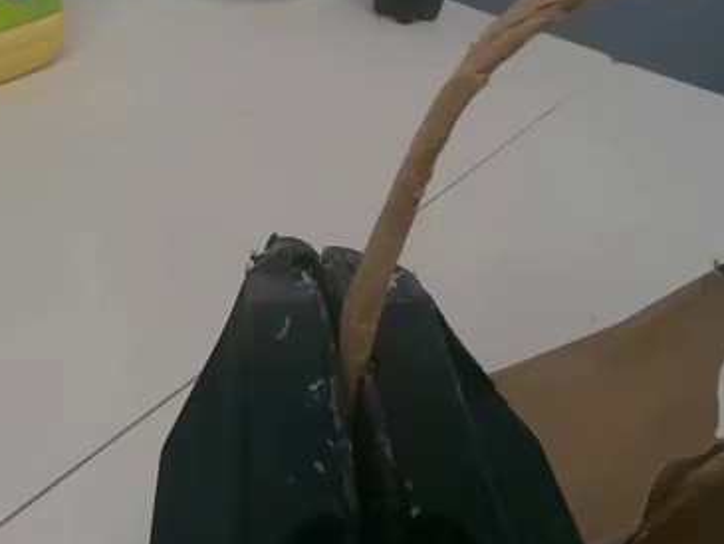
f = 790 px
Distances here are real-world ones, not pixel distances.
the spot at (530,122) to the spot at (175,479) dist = 53.5 cm
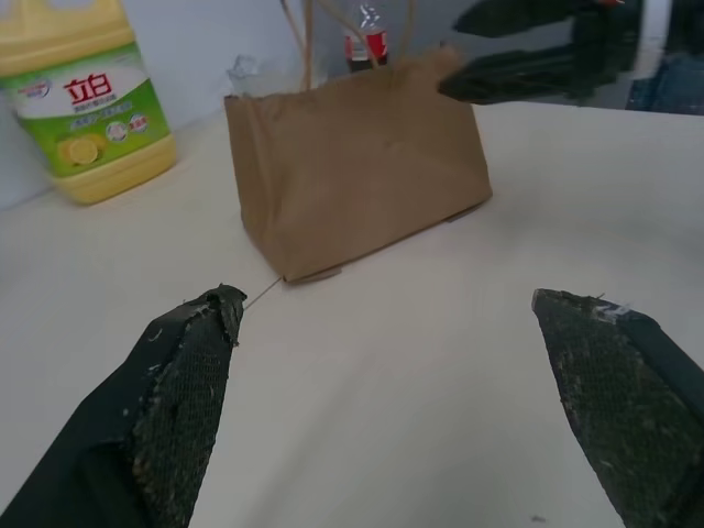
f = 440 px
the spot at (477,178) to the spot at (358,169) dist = 11.3 cm
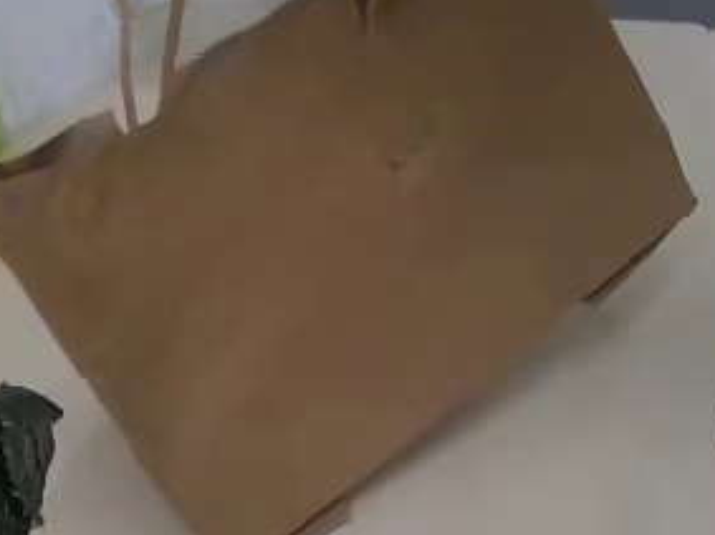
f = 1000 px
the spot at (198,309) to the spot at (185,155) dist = 4.8 cm
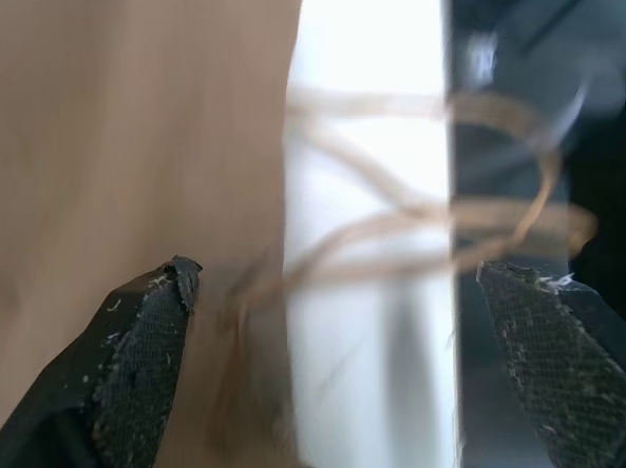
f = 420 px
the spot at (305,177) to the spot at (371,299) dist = 5.1 cm
